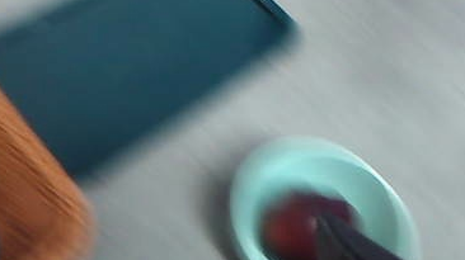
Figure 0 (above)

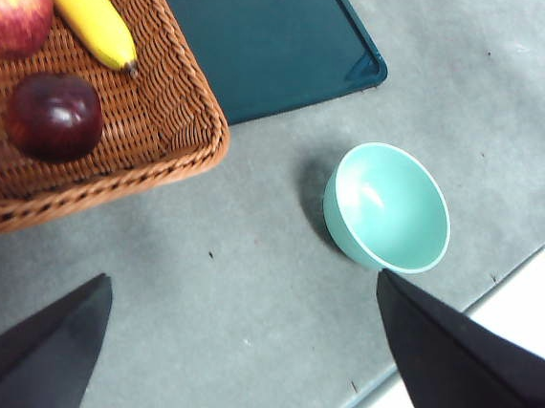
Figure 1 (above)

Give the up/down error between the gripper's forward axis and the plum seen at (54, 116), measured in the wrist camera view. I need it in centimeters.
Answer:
up 1.1
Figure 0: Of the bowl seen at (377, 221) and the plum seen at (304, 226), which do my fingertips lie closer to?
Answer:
plum
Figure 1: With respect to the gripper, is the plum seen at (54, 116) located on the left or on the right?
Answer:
left
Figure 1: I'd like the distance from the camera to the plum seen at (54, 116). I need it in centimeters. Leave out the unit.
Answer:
27.8
